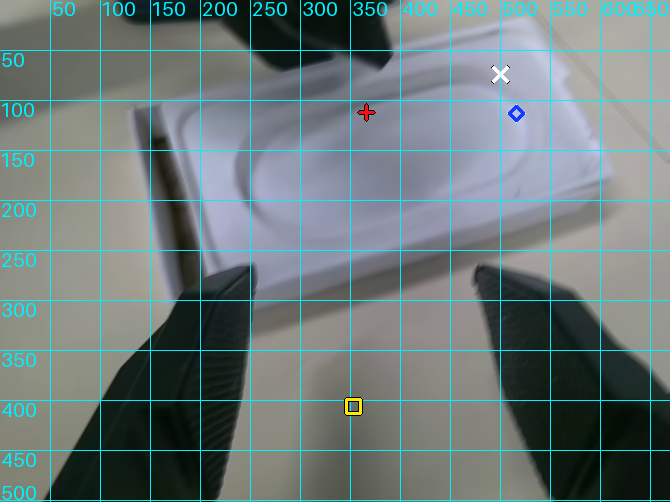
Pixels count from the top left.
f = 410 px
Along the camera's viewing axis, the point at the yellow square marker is 14.0 centimeters out.
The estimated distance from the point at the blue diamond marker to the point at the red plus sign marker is 6.7 centimeters.
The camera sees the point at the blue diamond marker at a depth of 18.2 centimeters.
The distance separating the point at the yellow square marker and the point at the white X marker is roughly 15.5 centimeters.
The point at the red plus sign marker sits 17.9 centimeters from the camera.
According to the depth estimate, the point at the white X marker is 18.3 centimeters from the camera.
